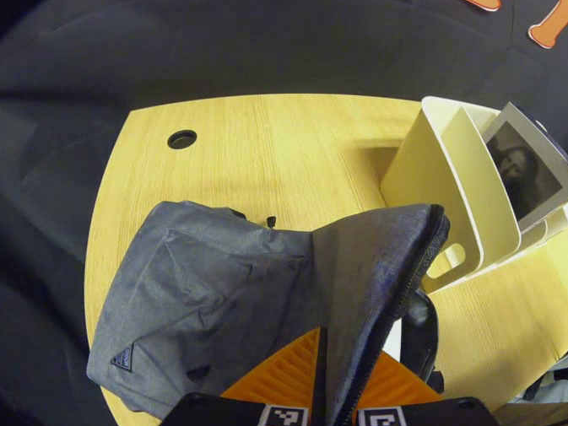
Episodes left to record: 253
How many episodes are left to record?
There are 253 episodes left to record.
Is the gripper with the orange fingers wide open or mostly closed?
Mostly closed
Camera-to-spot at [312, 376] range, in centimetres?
8.8 cm
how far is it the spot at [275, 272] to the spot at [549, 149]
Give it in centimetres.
38.6 cm
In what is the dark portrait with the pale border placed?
In the cream file organiser
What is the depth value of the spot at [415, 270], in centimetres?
9.7 cm
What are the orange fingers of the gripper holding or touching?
The fabric edge of the grey bag
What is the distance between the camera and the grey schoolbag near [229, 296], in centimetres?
30.0 cm
